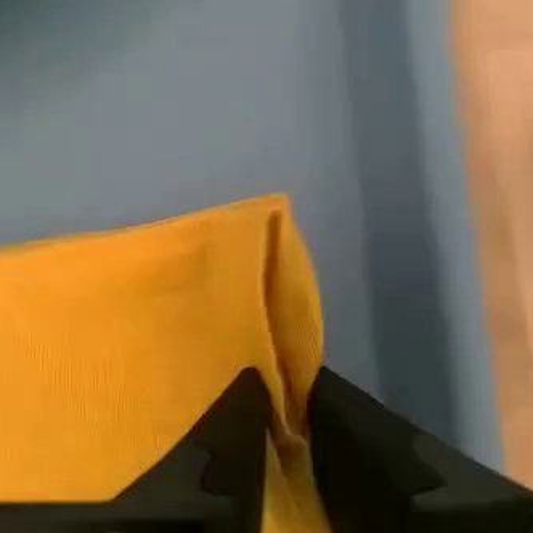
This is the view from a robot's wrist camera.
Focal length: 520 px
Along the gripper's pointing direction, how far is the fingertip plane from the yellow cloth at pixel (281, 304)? The approach-axis offset between the TCP and the yellow cloth at pixel (281, 304) is 1.0 cm.
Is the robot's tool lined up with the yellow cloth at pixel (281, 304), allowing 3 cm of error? yes
